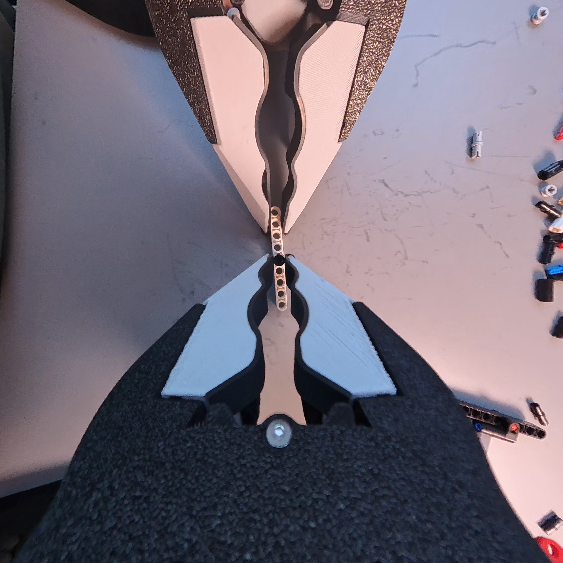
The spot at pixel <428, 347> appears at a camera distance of 17.4 cm.
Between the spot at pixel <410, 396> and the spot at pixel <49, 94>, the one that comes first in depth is the spot at pixel <410, 396>.
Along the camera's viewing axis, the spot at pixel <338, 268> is 17.1 cm out.
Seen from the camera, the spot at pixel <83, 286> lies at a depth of 17.2 cm.
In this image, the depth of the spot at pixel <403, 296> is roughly 17.1 cm.
